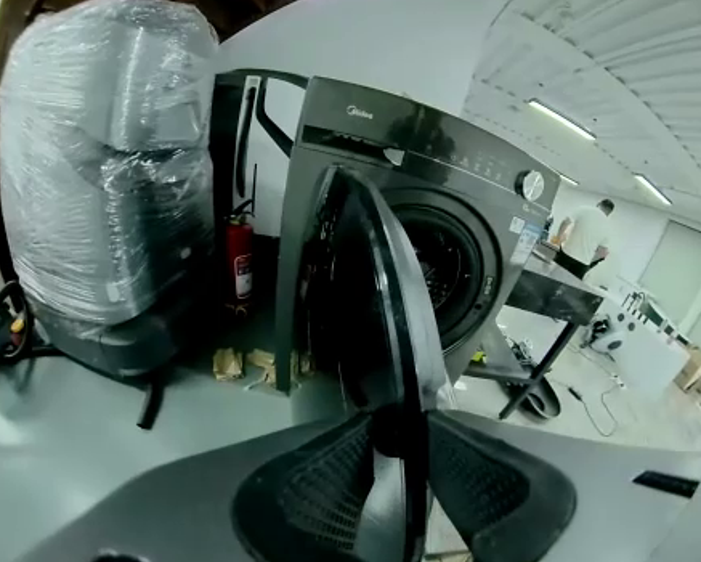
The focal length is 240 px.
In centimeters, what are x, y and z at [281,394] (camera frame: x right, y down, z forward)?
(-23.5, 36.6, 75.1)

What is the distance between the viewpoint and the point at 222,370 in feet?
2.517

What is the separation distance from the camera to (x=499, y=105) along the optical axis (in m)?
3.322

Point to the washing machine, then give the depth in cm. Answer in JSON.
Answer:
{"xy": [417, 191], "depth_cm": 43.8}

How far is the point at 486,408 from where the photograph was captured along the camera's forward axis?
110.4 cm

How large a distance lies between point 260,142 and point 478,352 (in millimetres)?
1405

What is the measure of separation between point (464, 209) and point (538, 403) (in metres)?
1.464

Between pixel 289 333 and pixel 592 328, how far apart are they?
321.3cm

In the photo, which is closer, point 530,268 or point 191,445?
point 191,445

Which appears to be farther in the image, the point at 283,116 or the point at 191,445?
the point at 283,116

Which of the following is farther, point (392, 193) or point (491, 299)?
point (491, 299)

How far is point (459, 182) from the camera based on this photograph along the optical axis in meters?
0.424

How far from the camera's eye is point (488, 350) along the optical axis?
40.72 inches

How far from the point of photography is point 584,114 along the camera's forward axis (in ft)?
7.082

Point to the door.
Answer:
[361, 304]

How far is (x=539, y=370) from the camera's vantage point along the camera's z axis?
2.828ft

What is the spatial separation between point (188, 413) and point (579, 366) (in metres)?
2.768

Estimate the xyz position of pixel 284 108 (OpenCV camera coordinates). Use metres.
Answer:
(-0.331, -0.803, 1.021)

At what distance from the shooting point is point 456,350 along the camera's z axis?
0.635 meters
